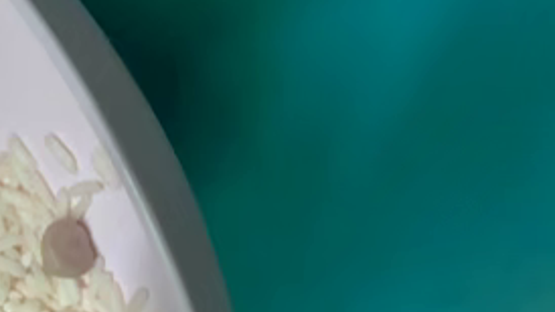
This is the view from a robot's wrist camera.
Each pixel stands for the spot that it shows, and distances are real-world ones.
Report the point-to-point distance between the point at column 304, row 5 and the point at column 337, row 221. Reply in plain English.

Somewhere around 2.3 inches.

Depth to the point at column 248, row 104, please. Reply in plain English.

7.1 inches or so.

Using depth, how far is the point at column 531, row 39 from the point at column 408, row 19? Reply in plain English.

Somewhere around 1.1 inches.

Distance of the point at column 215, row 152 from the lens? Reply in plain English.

About 7.3 inches.

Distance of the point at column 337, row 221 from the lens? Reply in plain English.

It's 7.2 inches away.

